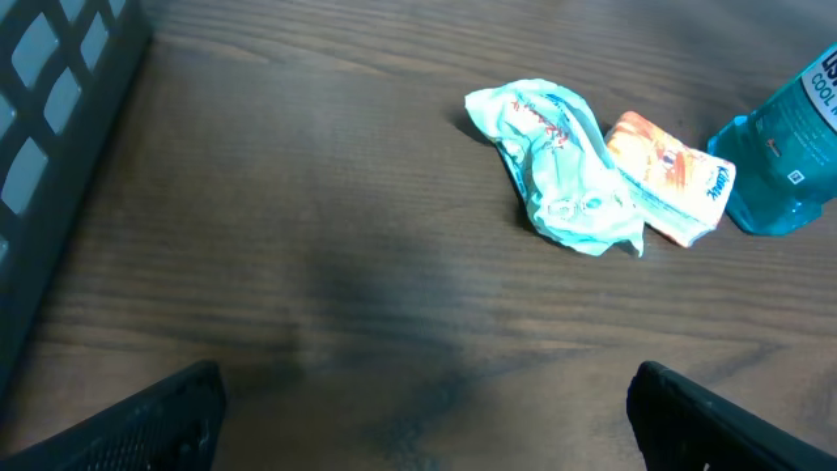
pointing at the bottle: required horizontal and vertical move
In metres, please.

0.203m to the right; 0.015m up

I want to point straight at the teal packet at (532, 117). In my camera view, up or down?

Up

Is the teal packet at (532, 117) positioned to the left or right of the gripper in this frame?

Right

